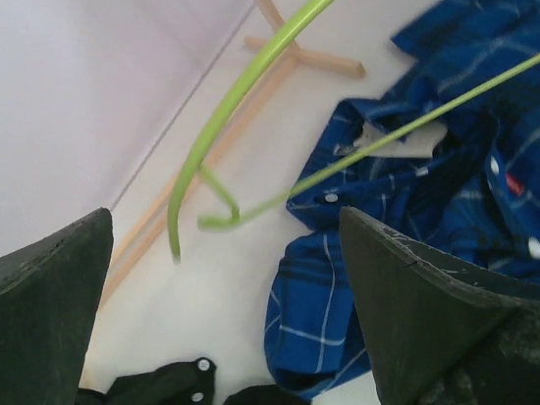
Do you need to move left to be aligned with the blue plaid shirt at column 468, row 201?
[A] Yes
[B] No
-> B
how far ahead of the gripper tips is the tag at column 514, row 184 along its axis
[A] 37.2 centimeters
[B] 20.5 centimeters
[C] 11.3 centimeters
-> C
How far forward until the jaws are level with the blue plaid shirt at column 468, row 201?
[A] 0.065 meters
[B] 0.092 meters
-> B
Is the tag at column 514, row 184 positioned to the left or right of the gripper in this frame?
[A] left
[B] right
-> B
